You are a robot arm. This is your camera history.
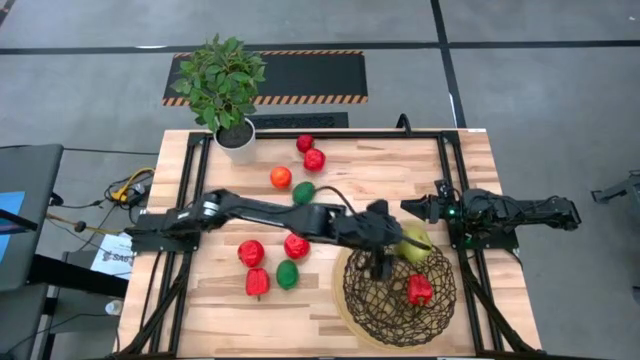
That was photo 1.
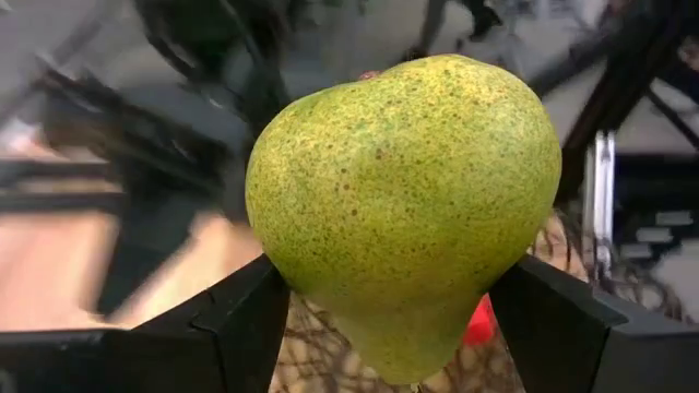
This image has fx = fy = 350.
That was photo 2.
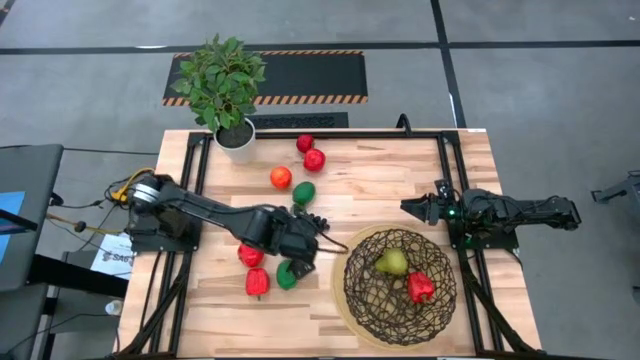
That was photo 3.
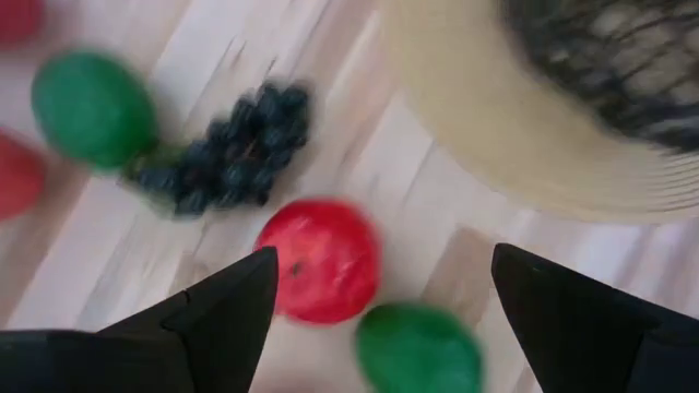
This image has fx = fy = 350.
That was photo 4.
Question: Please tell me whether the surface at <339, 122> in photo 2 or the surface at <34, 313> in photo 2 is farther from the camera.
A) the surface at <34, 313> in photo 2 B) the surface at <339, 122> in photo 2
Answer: A)

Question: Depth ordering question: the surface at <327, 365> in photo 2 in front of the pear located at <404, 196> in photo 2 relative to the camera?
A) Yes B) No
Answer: B)

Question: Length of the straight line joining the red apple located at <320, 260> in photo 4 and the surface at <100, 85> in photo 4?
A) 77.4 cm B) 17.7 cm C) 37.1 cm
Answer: B)

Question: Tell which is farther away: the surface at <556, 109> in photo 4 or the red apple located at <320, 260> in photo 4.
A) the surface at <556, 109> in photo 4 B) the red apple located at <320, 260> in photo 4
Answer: A)

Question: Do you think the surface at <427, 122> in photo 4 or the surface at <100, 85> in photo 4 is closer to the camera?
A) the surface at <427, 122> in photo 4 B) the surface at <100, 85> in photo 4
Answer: B)

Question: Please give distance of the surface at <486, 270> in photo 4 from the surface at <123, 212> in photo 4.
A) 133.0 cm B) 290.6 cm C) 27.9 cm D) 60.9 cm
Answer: C)

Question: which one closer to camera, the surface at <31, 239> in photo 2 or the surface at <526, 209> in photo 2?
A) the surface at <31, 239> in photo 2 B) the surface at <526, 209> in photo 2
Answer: B)

